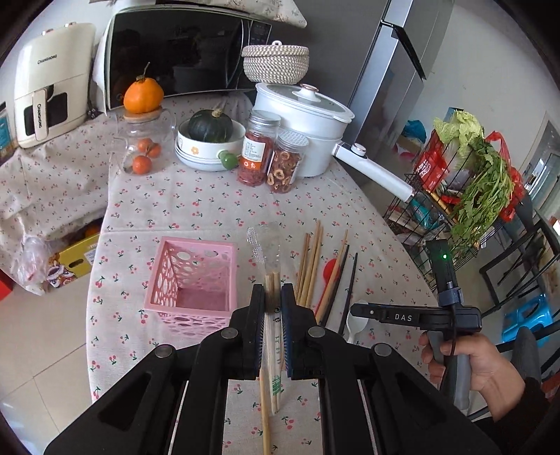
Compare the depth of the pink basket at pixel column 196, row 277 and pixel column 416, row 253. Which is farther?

Pixel column 416, row 253

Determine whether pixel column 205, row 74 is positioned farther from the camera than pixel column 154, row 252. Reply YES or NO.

YES

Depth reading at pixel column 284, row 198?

43.9 centimetres

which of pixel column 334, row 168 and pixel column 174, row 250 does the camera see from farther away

Pixel column 334, row 168

